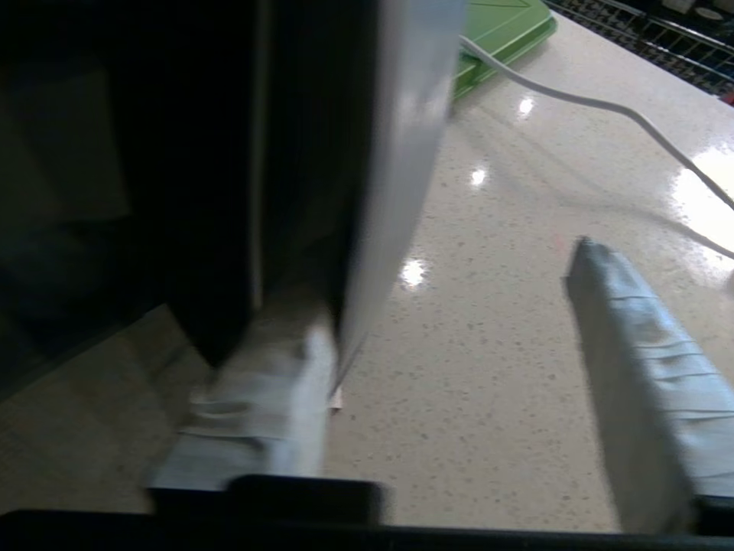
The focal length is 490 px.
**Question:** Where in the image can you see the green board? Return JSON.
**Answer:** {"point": [505, 34]}

